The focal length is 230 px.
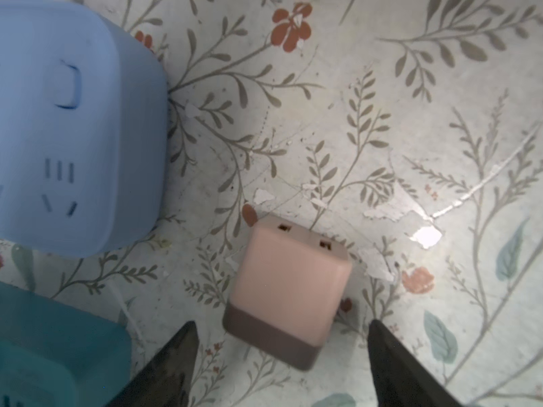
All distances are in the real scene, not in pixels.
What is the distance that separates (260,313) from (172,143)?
88 mm

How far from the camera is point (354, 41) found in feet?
0.302

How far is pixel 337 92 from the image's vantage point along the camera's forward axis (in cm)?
9.6

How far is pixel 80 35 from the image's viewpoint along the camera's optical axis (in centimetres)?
9.1

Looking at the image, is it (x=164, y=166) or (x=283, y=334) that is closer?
(x=283, y=334)

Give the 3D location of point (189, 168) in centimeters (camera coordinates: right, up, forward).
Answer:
(-4.1, 1.7, 11.9)

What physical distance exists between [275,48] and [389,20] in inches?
1.84

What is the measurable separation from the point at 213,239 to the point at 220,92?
68 millimetres

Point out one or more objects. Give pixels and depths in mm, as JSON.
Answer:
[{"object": "plug", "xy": [288, 278], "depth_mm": 86}]

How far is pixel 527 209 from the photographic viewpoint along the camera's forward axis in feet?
0.273

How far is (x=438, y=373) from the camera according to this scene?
9.9 cm

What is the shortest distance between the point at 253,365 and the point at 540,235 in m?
0.139

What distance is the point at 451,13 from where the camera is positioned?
83 mm

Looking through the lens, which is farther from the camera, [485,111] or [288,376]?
[288,376]

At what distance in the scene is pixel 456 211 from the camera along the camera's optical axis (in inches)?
3.53

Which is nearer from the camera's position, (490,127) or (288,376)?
(490,127)

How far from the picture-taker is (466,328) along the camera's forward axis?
0.307 feet

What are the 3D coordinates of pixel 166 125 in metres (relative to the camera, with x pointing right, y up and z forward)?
(-0.051, 0.036, 0.115)
